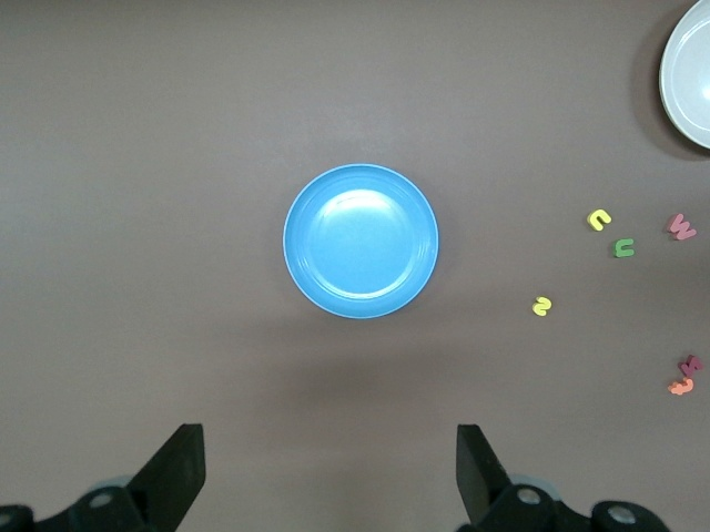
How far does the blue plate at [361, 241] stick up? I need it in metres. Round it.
I'd say 0.02 m.

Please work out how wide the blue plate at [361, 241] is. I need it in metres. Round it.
Looks like 0.19 m.

